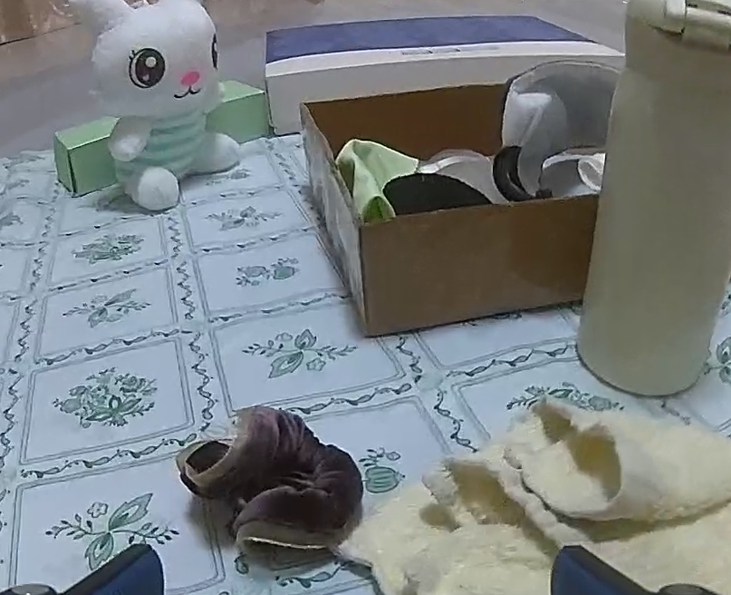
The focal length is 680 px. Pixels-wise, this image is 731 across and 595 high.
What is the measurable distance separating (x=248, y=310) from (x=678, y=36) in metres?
0.254

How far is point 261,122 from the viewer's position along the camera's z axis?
2.024ft

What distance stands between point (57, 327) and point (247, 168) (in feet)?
0.792

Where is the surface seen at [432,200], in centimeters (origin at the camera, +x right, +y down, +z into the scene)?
(4.0, -5.8, 40.2)

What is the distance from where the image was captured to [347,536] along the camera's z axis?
22.7cm

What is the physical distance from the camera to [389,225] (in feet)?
1.015

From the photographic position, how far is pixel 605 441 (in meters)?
0.209

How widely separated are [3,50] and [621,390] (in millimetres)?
1912

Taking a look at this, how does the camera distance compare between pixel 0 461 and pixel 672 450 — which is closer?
pixel 672 450

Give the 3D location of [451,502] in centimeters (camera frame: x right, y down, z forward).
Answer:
(3.1, 7.2, 22.9)

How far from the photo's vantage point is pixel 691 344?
0.926 ft

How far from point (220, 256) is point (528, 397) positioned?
0.719 ft

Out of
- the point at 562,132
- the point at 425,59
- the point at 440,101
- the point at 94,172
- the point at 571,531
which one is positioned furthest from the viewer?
the point at 425,59

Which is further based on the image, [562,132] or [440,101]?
[440,101]

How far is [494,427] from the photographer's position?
282mm

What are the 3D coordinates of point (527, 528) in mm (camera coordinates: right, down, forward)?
(54, 75, 210)

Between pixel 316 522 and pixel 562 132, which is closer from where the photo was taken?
pixel 316 522

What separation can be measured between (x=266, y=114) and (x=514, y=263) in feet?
1.195

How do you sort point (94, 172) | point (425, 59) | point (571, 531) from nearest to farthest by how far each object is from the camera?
1. point (571, 531)
2. point (94, 172)
3. point (425, 59)

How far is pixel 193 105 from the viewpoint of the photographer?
500 mm

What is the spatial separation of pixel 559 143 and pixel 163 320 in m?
0.270

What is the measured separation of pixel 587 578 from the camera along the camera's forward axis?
11.2 centimetres

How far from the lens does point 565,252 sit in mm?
334
